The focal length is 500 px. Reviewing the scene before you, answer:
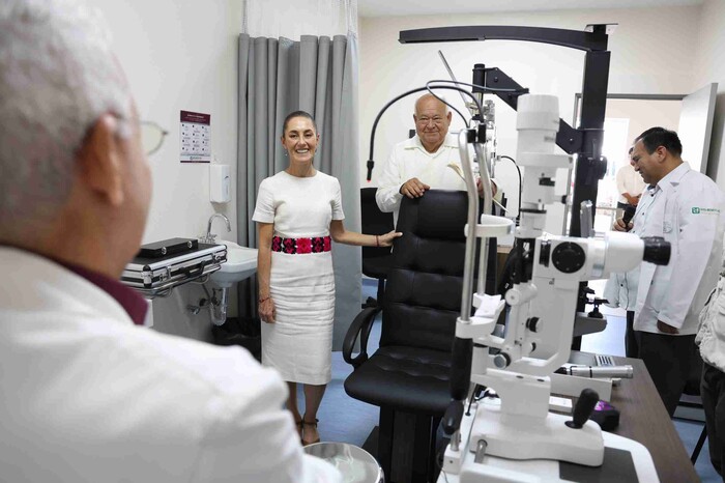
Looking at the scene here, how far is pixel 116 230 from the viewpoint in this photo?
18.2 inches

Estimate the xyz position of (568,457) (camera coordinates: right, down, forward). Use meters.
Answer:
(0.42, 0.44, 1.02)

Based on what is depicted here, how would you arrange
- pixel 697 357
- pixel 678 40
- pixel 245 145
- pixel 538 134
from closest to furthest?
pixel 538 134 → pixel 697 357 → pixel 245 145 → pixel 678 40

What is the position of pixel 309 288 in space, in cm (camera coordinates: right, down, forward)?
(-24, 21, 225)

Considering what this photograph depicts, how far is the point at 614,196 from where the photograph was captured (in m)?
6.24

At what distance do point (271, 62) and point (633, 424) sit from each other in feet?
8.19

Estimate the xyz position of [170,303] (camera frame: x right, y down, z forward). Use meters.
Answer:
(-0.95, 0.31, 2.47)

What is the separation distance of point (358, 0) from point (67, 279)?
468 cm

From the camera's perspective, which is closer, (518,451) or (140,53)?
(518,451)

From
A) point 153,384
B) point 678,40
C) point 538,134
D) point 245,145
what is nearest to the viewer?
point 153,384

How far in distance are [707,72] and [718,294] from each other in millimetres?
2838

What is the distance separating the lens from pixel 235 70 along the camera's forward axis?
116 inches

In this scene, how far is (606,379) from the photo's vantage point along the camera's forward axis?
1.46m

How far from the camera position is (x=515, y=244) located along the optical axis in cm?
109

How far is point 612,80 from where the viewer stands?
4434mm

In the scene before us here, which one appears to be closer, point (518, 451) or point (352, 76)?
point (518, 451)

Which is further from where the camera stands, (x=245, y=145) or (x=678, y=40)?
(x=678, y=40)

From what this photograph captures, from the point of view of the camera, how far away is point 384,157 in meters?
5.08

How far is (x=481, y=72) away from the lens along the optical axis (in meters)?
1.59

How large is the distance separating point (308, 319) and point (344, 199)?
2.76 ft

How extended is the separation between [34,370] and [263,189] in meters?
1.87

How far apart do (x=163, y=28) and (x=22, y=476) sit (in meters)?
2.35

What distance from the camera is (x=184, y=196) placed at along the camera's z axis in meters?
2.56
